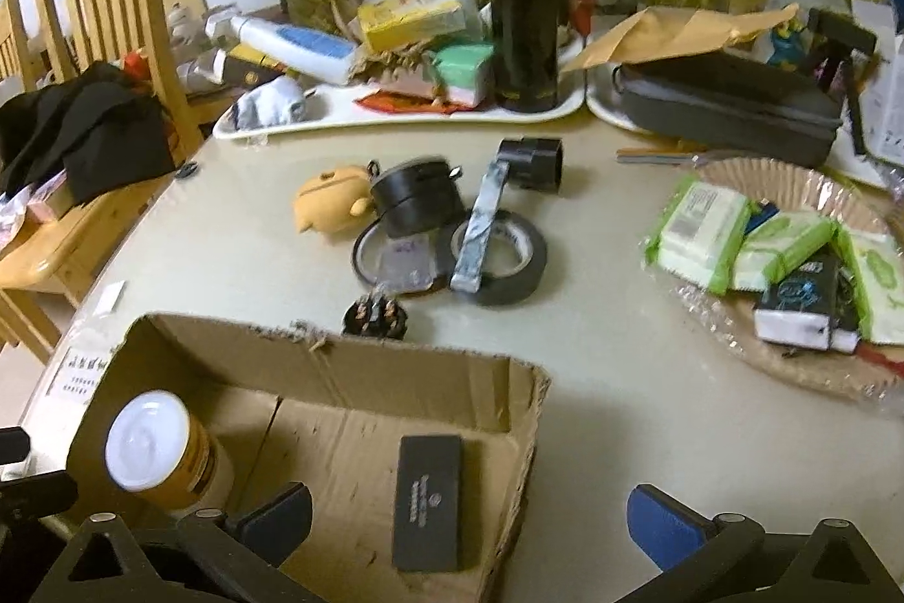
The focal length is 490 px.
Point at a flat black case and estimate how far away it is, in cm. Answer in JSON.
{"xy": [426, 504], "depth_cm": 22.4}
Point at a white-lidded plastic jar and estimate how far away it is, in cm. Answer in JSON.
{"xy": [153, 446], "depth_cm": 20.3}
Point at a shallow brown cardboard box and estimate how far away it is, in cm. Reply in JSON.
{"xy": [374, 374], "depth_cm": 23.3}
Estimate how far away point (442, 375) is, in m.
0.221
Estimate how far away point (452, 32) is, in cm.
39.8
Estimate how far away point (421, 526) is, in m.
0.218
